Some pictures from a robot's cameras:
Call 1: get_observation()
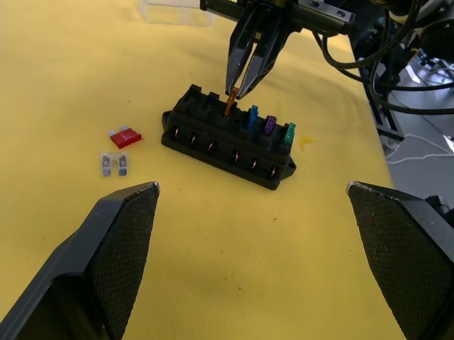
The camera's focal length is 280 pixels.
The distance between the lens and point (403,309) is three inches.
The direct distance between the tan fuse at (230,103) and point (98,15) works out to ten inches.
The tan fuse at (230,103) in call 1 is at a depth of eight inches.
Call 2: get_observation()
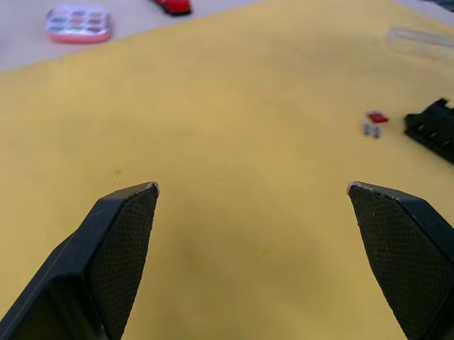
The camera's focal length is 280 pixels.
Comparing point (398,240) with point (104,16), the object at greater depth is point (104,16).
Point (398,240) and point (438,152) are ten inches apart.
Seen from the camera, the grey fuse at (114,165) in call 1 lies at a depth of eight inches.
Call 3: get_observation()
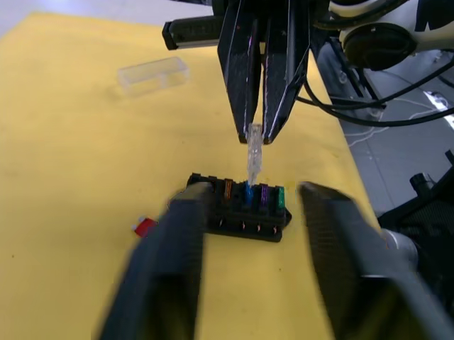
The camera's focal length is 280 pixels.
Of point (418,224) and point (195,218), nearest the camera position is point (195,218).
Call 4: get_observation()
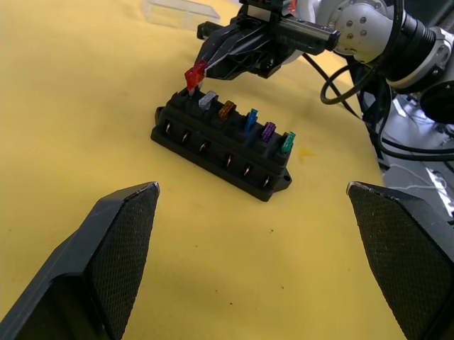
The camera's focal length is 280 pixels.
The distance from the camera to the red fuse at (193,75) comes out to seven inches.
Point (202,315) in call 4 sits five inches from the camera.
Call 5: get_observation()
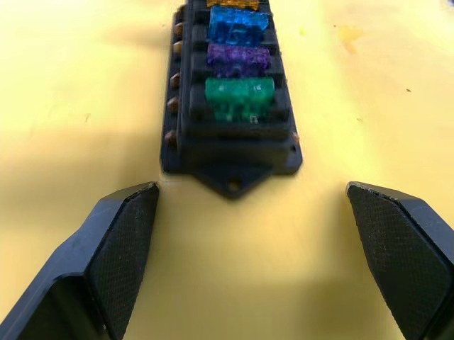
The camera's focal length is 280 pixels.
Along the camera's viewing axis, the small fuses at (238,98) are three inches out.
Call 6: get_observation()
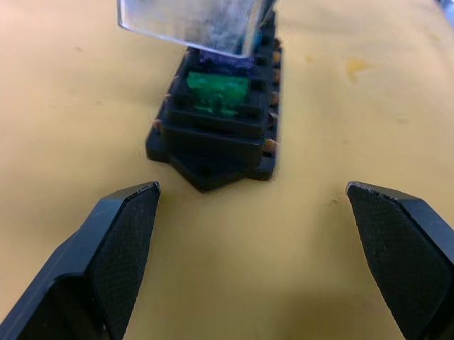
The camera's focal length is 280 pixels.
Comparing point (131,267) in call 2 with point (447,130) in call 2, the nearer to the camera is point (131,267) in call 2.
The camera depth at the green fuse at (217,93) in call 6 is four inches.
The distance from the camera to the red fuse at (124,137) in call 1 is eight inches.
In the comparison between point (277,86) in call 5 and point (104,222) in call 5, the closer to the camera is point (104,222) in call 5.
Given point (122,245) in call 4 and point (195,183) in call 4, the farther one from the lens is point (195,183) in call 4.
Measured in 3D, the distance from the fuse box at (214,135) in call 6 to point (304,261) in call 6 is two inches.
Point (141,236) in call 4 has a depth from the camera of three inches.
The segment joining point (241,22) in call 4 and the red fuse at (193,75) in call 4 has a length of three inches.
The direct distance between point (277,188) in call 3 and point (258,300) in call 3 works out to four inches.
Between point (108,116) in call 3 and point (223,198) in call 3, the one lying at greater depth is point (108,116) in call 3.
